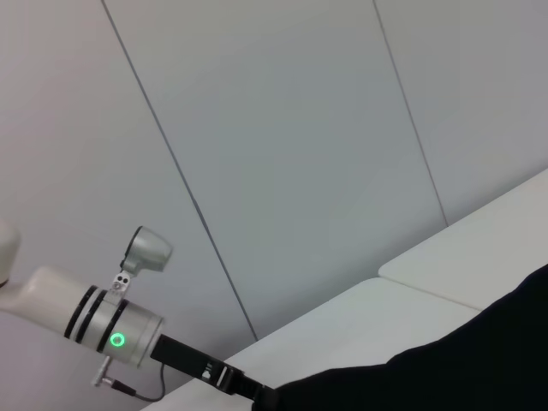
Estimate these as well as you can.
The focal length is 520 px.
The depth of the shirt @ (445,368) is 521 mm.
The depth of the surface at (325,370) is 616 mm.
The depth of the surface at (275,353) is 709 mm.
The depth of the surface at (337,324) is 711 mm.
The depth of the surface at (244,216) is 790 mm.
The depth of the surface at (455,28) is 856 mm.
